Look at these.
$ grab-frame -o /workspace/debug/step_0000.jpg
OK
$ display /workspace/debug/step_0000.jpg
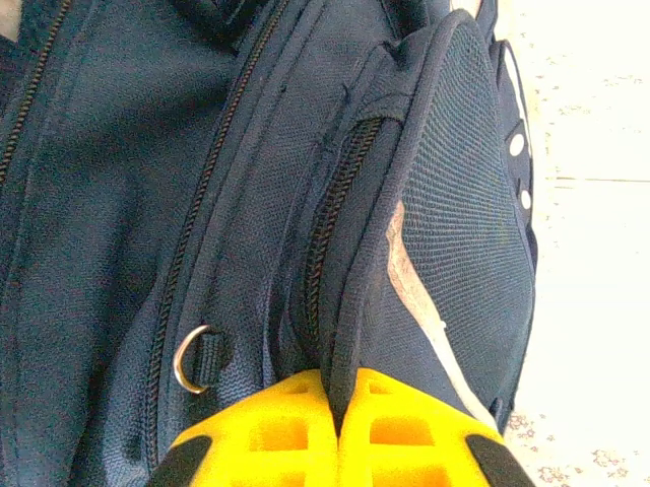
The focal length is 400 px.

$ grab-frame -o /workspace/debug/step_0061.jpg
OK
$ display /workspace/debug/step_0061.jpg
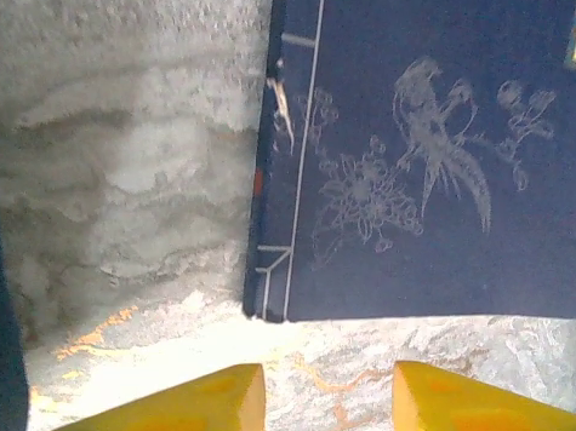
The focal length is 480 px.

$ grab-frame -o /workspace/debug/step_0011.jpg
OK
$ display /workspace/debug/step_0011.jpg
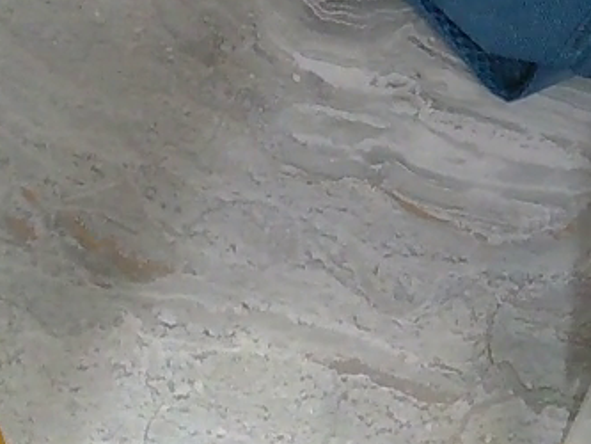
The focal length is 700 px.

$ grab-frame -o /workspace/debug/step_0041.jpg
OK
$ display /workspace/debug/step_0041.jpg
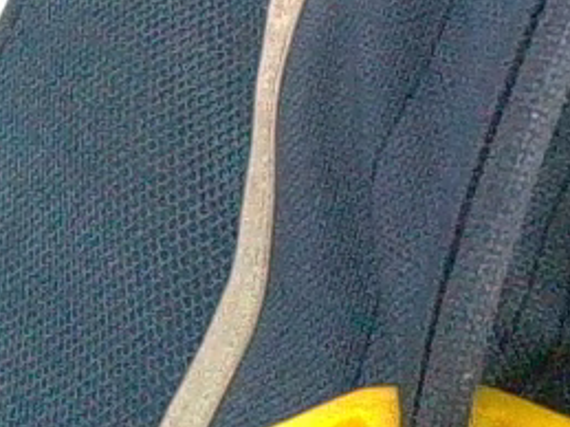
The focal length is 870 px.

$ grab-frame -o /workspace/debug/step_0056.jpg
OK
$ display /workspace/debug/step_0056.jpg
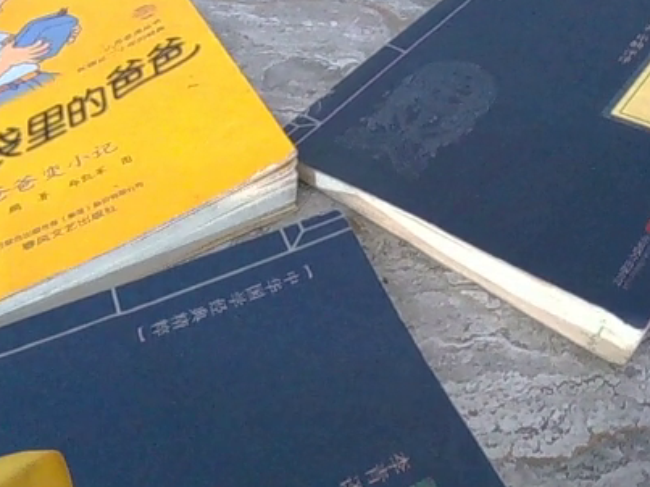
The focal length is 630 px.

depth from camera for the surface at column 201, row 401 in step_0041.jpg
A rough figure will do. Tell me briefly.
Close to 13 cm.

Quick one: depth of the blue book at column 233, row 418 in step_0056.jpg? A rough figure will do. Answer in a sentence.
Its depth is about 15 cm.

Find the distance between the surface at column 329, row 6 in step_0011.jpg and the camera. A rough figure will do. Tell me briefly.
Estimated at 23 cm.

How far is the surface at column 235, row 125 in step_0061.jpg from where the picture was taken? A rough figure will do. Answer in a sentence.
It's 12 cm away.

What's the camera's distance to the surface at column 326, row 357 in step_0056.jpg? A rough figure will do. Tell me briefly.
16 cm or so.

